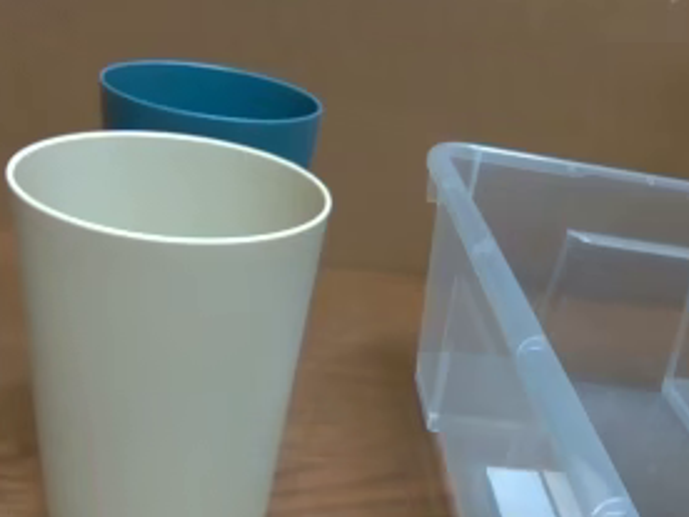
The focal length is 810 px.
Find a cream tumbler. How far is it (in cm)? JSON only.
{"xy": [198, 188], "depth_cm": 26.8}
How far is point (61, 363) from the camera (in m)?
0.220
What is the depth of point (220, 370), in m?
0.223
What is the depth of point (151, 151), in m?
0.263
